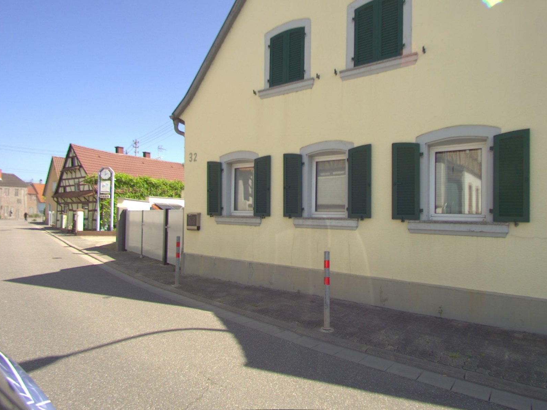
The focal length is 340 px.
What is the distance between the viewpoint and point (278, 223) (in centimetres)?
676

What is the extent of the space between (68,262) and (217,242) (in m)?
4.15

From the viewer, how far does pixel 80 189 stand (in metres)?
29.3

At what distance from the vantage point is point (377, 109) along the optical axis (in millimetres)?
5579

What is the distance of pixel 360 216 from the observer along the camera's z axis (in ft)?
18.7

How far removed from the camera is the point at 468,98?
15.5ft

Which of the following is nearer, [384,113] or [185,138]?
[384,113]

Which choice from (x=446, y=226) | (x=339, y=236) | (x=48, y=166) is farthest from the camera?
(x=48, y=166)

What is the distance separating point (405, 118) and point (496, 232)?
2.07 metres

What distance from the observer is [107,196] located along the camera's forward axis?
78.8 ft

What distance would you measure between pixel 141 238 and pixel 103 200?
19343 mm

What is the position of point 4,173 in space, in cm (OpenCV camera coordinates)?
(-5680, -648, 7423)

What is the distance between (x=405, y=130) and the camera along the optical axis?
17.1 ft

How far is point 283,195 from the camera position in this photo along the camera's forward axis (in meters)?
6.68

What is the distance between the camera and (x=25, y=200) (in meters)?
74.8

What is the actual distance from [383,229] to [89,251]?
10124 mm

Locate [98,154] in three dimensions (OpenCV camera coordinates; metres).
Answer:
(-15.72, -4.47, 31.36)

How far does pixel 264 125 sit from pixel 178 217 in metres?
3.67

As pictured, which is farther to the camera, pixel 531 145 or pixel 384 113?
pixel 384 113

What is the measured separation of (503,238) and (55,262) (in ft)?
31.6

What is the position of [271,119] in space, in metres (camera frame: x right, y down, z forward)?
(-0.03, -1.68, 6.88)

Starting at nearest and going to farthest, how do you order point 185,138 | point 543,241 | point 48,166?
point 543,241 → point 185,138 → point 48,166

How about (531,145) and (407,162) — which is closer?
(531,145)
